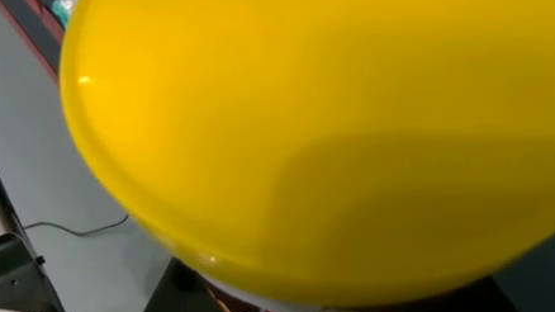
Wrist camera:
the spot at (146, 254) depth value = 4.1 feet
distance camera to the spot at (77, 253) = 4.2 feet
camera range to the spot at (150, 247) = 4.2 feet
depth at the spot at (23, 273) = 1.4 feet
farther-by the spot at (19, 64) vs the spot at (48, 155) = 0.9 feet
the spot at (10, 72) depth estimate = 5.6 feet
direct distance the spot at (10, 72)–the spot at (23, 273) = 5.3 feet
d(the spot at (146, 254), the spot at (77, 253)) = 0.7 feet
